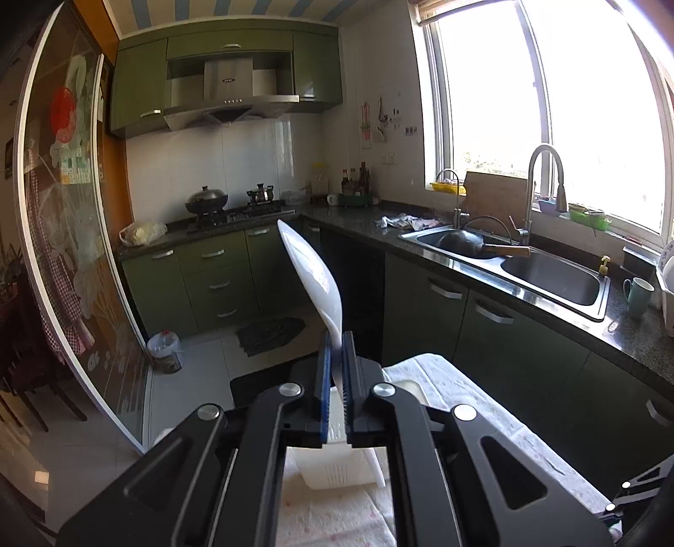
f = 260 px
| the spot at (443, 360) / the spot at (179, 150) distance (m) | 2.19 |
| the spot at (179, 150) camera range (m) | 1.61 |
| the spot at (448, 139) observed depth (m) | 1.31 |
| true distance the spot at (158, 416) to the spot at (467, 361) (m) | 1.55 |
